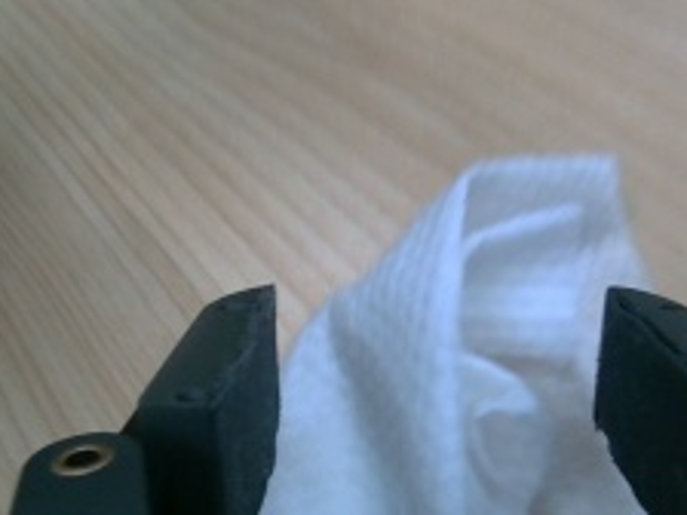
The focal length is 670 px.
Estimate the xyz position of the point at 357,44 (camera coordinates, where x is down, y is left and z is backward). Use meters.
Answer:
(-0.057, -0.004, -0.184)

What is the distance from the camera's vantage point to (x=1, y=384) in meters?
0.135

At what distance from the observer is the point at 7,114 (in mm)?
184

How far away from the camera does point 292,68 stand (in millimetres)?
181

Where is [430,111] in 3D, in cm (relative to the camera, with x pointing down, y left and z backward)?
(-3.6, -2.2, -16.5)

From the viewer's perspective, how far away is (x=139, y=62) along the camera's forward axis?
190 mm

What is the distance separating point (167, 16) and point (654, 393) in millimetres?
175

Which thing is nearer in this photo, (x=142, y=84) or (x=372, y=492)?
(x=372, y=492)

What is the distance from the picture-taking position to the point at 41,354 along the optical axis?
0.451 ft

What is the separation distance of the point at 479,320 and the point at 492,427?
0.066 ft

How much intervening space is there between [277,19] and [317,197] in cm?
6.9

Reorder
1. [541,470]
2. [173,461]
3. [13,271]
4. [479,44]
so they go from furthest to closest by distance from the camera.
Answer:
[479,44] → [13,271] → [541,470] → [173,461]

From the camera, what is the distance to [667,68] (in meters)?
0.165

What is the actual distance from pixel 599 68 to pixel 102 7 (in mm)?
145

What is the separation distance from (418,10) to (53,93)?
4.02 inches

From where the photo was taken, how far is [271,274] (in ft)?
0.466

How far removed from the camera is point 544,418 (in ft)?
0.312

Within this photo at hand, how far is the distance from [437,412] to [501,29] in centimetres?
12.5

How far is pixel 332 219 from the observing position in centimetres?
14.9

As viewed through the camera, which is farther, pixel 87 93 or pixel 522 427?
pixel 87 93

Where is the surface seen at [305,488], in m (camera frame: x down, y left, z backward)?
(0.034, 0.005, -0.095)

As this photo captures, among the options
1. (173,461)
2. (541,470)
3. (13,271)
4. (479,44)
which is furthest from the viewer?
(479,44)
